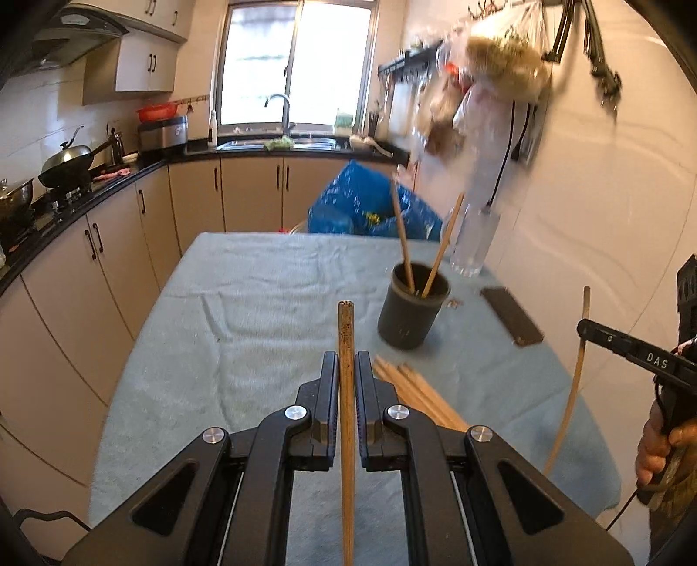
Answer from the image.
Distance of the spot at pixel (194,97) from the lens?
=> 1.35 metres
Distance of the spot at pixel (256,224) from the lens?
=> 1.53 metres
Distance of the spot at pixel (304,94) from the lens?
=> 1.60 metres
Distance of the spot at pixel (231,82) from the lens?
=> 1.45 metres
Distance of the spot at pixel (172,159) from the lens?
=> 1.18 metres
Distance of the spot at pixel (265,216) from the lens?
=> 1.51 metres
